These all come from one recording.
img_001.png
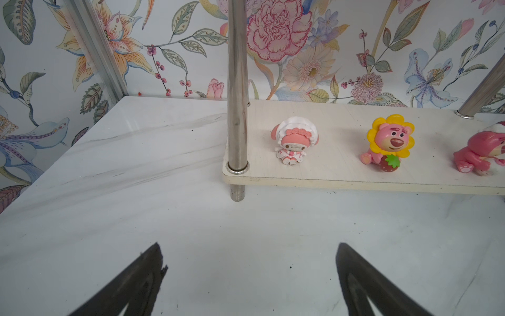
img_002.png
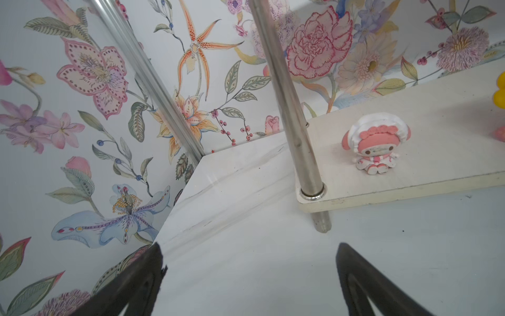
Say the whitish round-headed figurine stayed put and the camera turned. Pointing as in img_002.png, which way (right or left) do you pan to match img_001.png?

Right

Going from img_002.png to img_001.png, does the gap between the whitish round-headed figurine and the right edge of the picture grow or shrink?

Grow

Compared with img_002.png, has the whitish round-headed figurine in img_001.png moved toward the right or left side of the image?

Left

